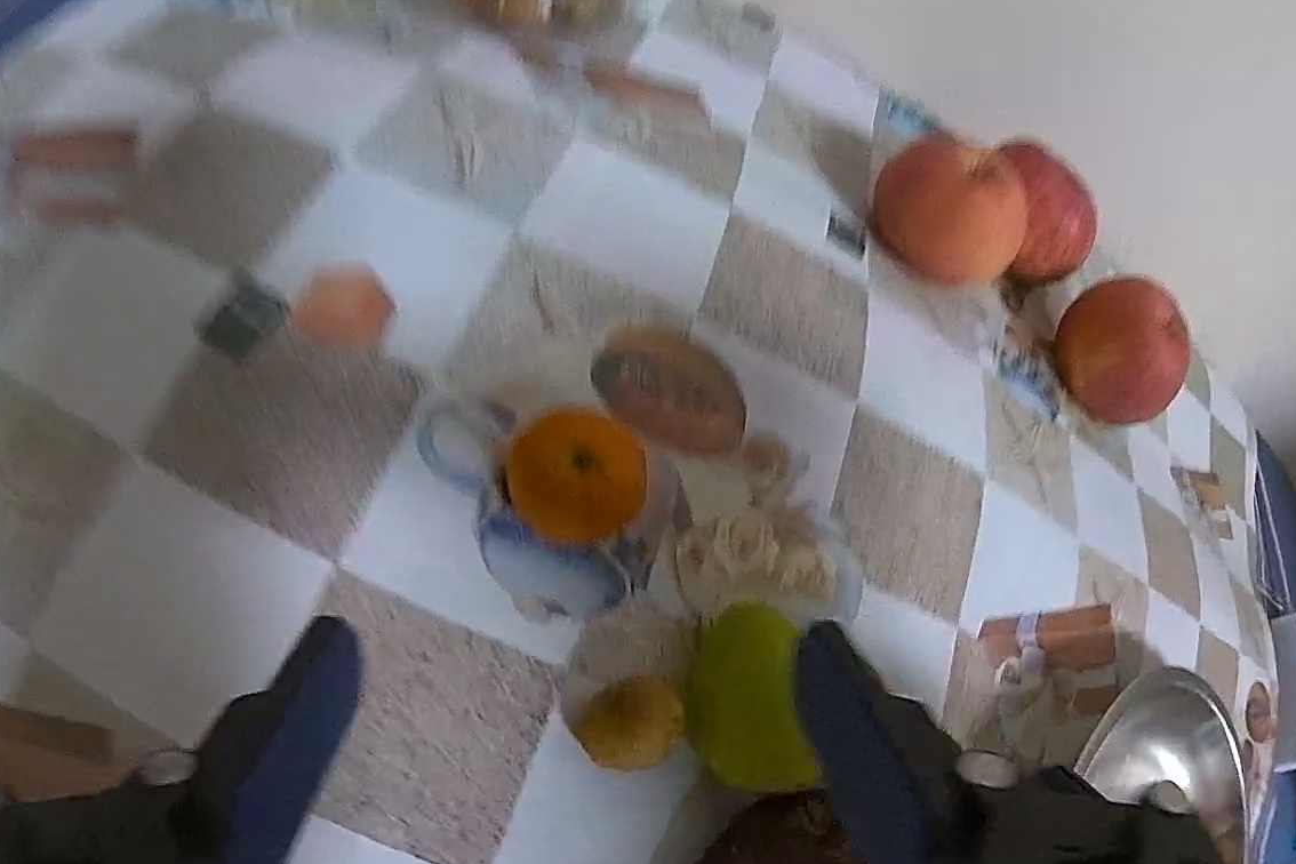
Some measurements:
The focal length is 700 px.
What's the actual width across the orange near (574, 476)?
Probably around 3.7 centimetres.
Depth estimate for the orange near (574, 476), please.
That's 17.6 centimetres.
Is the small yellow fruit near (631, 722) nearer the camera than the steel bowl near (1127, 753), or is it the reverse?
The small yellow fruit.
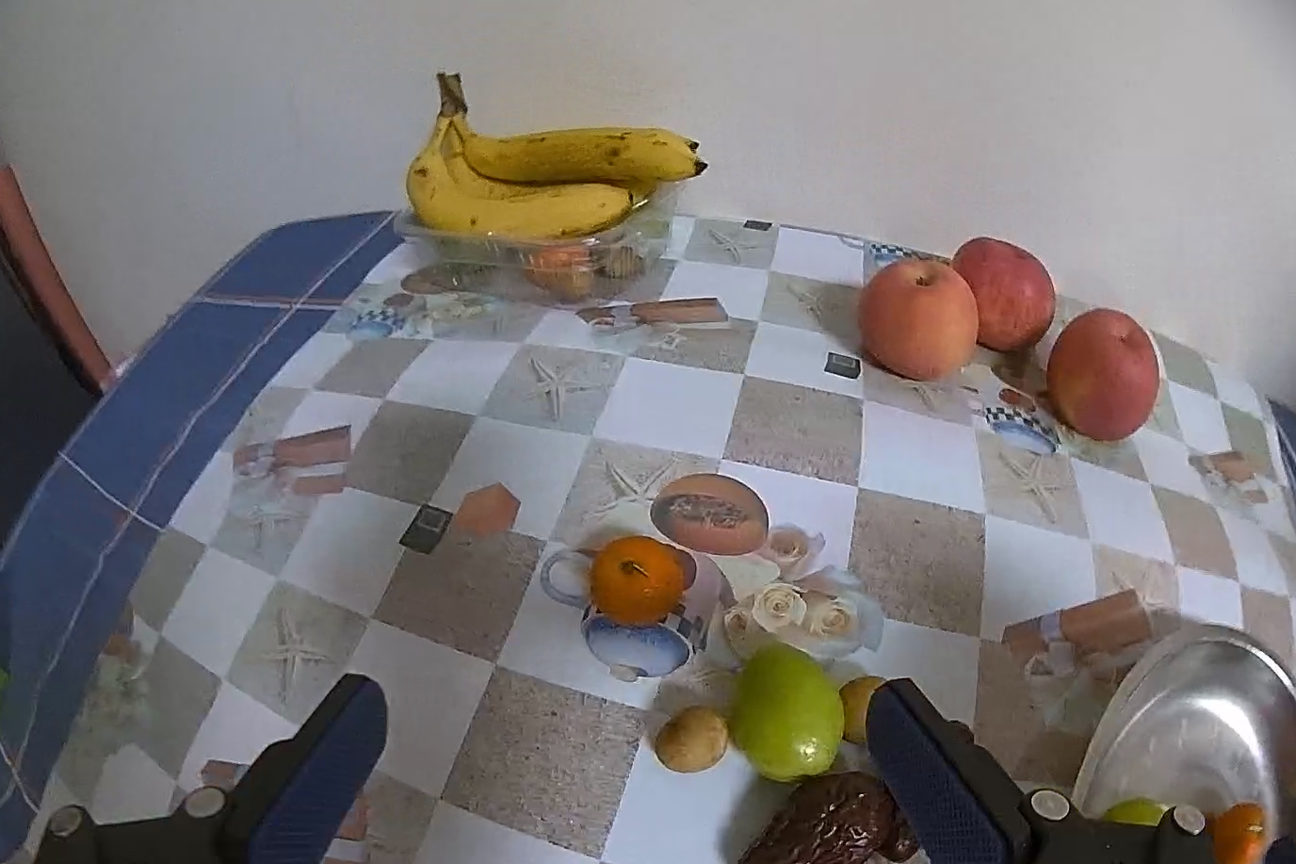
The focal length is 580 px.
Depth estimate for the orange near (639, 571), please.
That's 22.2 centimetres.
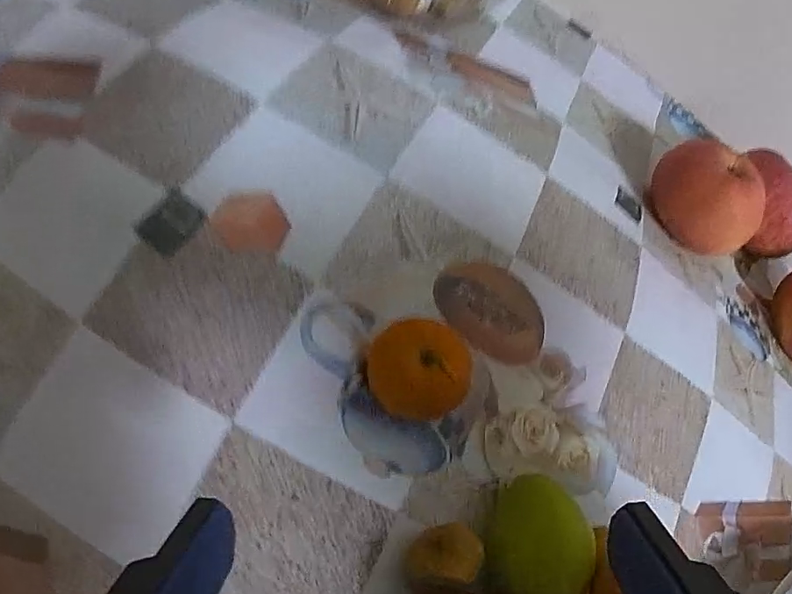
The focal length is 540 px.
Depth estimate for the green fruit near (540, 547), please.
That's 17.1 centimetres.
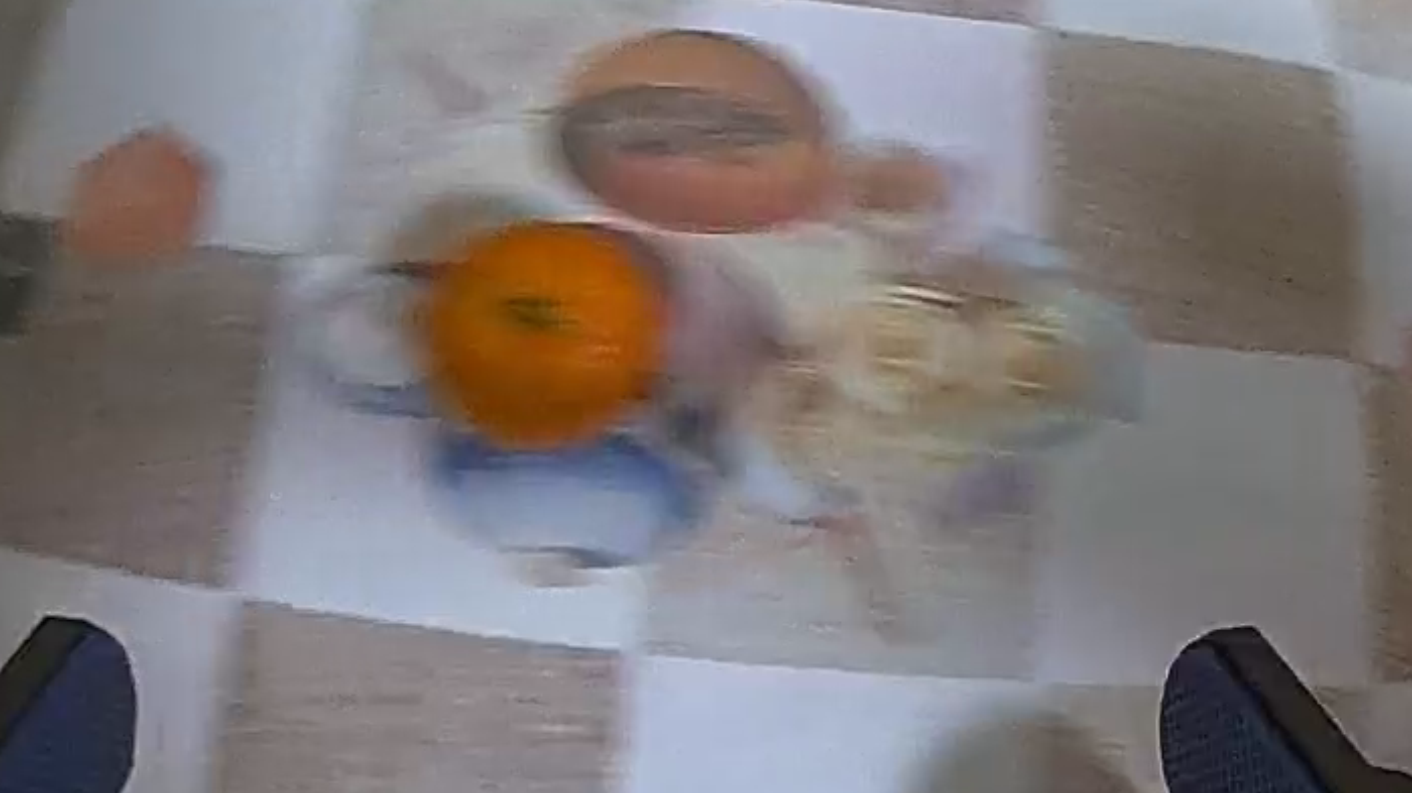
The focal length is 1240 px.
Depth estimate for the orange near (541, 315), please.
That's 18.7 centimetres.
